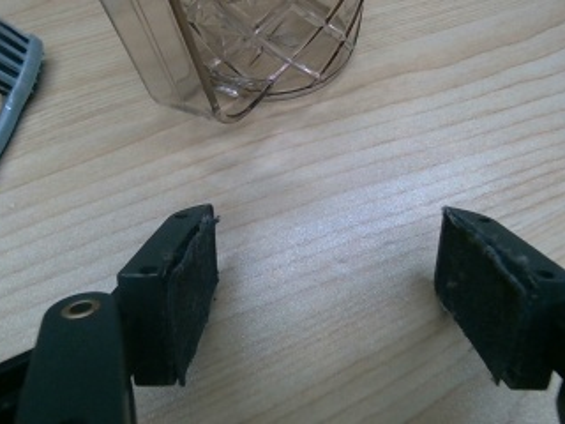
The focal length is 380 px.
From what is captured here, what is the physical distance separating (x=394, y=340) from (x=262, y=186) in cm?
5.9

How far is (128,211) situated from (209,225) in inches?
1.71

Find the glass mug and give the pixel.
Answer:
(242, 46)

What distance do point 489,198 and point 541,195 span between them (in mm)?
17

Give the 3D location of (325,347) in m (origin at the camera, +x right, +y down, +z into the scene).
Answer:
(0.011, 0.034, 0.097)

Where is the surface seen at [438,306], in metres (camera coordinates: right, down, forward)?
(0.042, 0.026, 0.102)

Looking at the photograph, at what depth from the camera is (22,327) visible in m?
0.101

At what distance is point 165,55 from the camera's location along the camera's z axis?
94 mm

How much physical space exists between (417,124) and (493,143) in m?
0.026

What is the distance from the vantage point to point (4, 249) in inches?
4.40

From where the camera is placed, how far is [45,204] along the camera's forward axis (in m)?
0.119

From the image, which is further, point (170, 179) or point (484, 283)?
point (170, 179)

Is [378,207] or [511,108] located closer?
[378,207]

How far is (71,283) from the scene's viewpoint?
106mm

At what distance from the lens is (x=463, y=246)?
7.9 centimetres

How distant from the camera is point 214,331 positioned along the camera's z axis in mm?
100

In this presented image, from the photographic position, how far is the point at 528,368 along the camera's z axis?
6.4 centimetres

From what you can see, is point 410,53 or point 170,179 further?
point 410,53
